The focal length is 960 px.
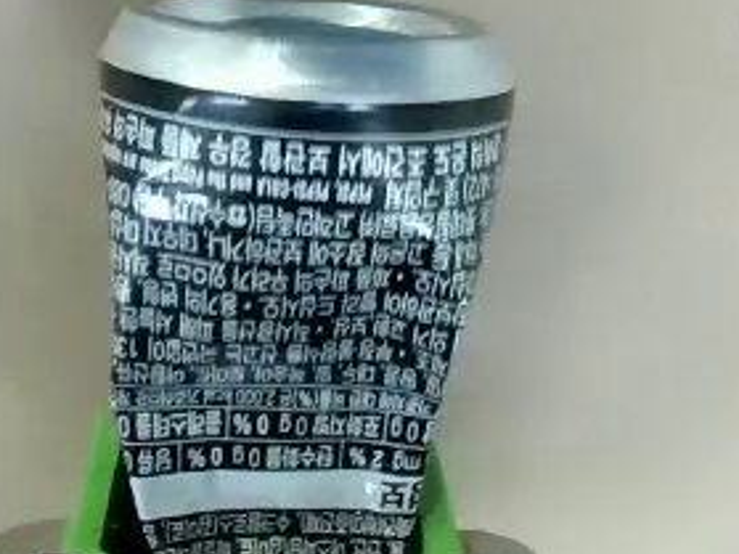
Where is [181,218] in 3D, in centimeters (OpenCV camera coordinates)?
(-2.2, -0.7, 11.0)

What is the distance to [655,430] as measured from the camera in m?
0.195

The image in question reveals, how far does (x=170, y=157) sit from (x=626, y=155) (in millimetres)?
99

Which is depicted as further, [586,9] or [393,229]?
[586,9]

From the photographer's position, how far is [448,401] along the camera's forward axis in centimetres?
17.8

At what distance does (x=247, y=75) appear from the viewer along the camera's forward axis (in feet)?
0.346

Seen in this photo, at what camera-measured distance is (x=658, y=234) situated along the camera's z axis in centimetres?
18.3

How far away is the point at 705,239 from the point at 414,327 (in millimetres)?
94

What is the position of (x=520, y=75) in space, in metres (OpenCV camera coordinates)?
(0.027, -0.035, 0.166)

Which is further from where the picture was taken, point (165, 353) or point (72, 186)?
point (72, 186)

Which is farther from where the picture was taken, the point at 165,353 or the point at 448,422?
the point at 448,422

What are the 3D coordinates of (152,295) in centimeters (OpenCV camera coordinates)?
(-2.6, 0.2, 11.3)

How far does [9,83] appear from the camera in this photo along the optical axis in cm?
14.0

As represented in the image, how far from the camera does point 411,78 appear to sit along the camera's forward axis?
109 mm

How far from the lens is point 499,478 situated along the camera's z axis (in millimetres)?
186

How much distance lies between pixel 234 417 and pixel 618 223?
0.304 feet

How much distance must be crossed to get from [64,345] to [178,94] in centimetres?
6.4

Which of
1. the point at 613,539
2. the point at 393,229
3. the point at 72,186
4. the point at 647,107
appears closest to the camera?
the point at 393,229

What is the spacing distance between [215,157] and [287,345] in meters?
0.025

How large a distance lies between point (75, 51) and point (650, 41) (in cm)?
10.4

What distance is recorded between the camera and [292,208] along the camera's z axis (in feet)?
0.360

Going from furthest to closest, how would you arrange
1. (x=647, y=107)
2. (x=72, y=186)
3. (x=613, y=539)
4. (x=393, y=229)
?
(x=613, y=539)
(x=647, y=107)
(x=72, y=186)
(x=393, y=229)

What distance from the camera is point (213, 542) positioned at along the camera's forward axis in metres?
0.122
